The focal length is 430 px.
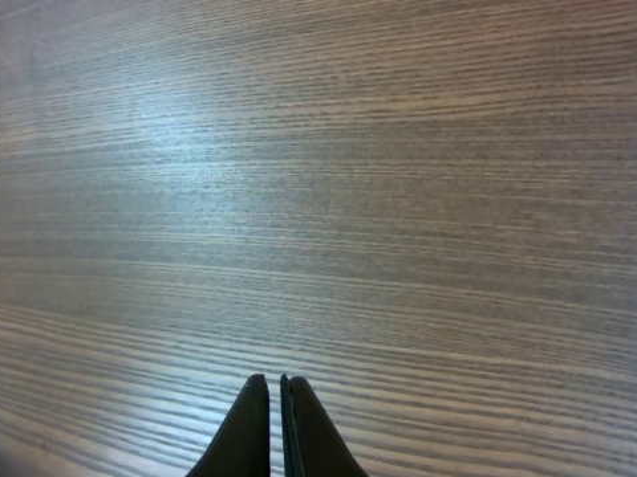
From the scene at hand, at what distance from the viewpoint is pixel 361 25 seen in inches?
8.90

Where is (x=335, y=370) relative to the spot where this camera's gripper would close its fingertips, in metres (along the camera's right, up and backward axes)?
(0.017, -0.040, -0.150)

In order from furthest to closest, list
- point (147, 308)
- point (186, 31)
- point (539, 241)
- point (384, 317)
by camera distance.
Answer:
point (147, 308), point (186, 31), point (384, 317), point (539, 241)

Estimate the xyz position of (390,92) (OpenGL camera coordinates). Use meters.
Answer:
(0.037, 0.075, -0.224)

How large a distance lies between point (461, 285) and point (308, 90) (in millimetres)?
131

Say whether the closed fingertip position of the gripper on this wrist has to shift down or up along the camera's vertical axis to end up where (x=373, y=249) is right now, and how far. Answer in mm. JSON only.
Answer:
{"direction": "up", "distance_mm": 29}

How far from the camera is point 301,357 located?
0.820 ft

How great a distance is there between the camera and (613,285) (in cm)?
20.2

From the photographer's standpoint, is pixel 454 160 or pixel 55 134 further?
pixel 55 134

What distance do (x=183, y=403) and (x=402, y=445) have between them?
5.55 inches

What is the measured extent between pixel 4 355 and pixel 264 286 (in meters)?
0.25

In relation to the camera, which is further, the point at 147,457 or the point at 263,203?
the point at 147,457

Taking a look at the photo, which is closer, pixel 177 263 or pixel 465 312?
pixel 465 312

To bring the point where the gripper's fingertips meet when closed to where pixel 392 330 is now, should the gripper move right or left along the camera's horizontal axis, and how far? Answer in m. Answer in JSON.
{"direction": "right", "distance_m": 0.047}

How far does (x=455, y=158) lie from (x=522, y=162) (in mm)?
29

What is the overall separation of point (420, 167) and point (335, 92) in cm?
6.1

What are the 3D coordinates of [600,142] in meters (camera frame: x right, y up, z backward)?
(0.124, 0.043, -0.199)

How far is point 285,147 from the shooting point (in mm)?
243

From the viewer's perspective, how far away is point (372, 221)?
23.2 centimetres

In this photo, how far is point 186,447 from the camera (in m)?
0.28

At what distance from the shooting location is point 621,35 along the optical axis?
194 millimetres

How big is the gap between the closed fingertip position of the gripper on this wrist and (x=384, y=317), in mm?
146

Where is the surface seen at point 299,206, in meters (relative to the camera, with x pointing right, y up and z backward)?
(-0.011, 0.018, -0.244)

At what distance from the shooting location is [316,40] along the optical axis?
23.4 centimetres

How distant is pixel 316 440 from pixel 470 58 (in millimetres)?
202

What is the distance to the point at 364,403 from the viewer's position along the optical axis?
24.1 centimetres

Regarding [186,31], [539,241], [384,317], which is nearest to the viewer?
[539,241]
